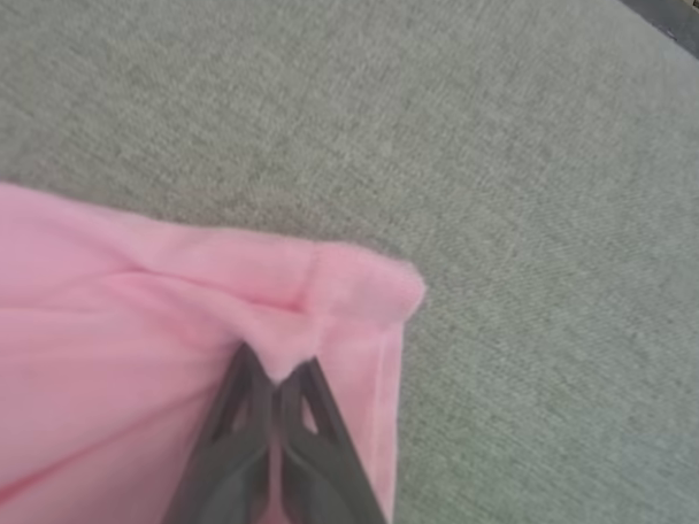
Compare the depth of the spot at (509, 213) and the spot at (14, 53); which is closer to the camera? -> spot at (14, 53)
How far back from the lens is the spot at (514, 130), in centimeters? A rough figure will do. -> 13
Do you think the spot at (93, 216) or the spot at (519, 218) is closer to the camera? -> spot at (93, 216)
